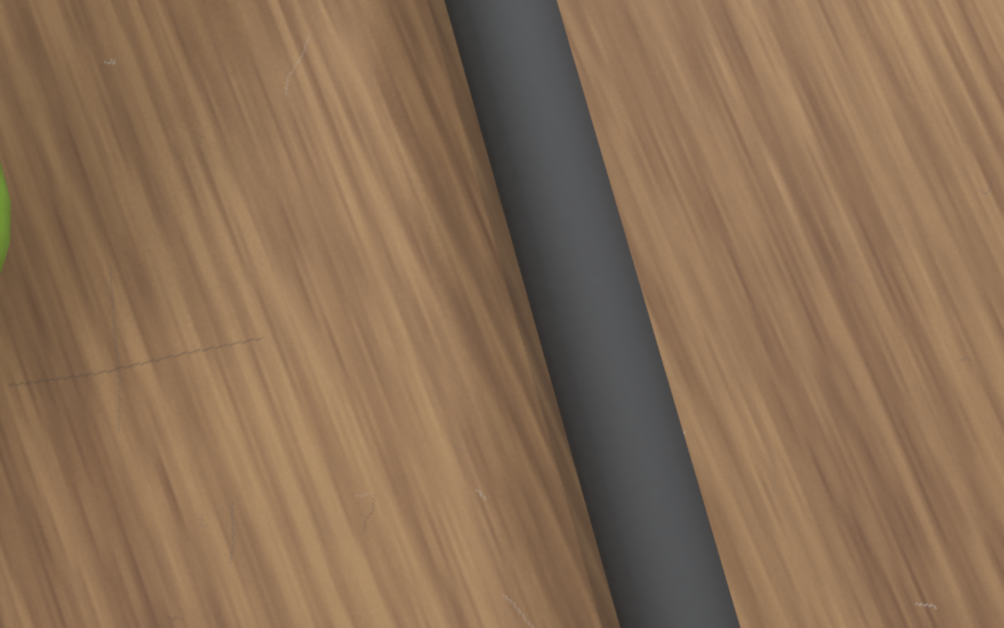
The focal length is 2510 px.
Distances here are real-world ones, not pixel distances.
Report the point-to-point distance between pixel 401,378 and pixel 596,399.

Going straight from pixel 401,378 to pixel 596,399 covers 50 mm.

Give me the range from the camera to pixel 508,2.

Measured from the camera, pixel 508,2 is 565 mm away.

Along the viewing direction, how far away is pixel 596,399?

The picture puts pixel 596,399 at a depth of 542 mm.

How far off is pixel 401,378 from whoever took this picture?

In camera coordinates, pixel 401,378 has a depth of 568 mm.

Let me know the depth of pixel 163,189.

Relative to the camera, pixel 163,189 sits at a depth of 579 mm.

